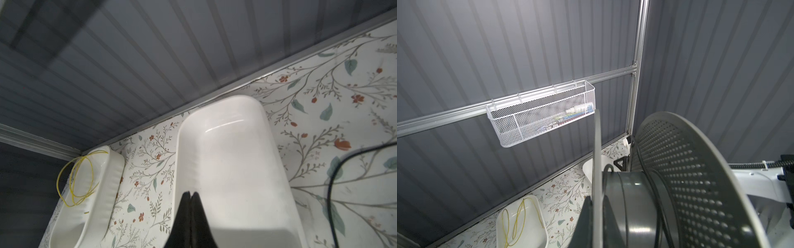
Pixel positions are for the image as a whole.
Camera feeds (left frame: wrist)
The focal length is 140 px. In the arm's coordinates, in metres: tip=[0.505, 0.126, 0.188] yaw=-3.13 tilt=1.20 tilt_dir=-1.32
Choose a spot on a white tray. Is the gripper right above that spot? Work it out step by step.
White tray: at (225, 149)
Going straight down, the gripper lands at: (248, 219)
Offset right in the image ~ -0.016 m
Offset up in the image ~ 0.109 m
Image right, in the arm's axes = (cos(yaw), sin(yaw)) = (cos(-3.13), sin(-3.13)) = (-1.000, -0.012)
Image up, in the arm's axes = (-sin(yaw), cos(yaw)) = (0.012, -1.000)
Move = offset right * image right + offset up * image up = -0.016 * (-1.000, -0.012) + 0.109 * (0.012, -1.000) = (0.017, -0.109) m
Goal = tip + move = (0.505, 0.126) + (0.017, -0.109) = (0.522, 0.017) m
Distance to move = sqrt(0.017**2 + (-0.109)**2) = 0.110 m
Lined up (within 0.02 m)? 0.110 >= 0.02, so no
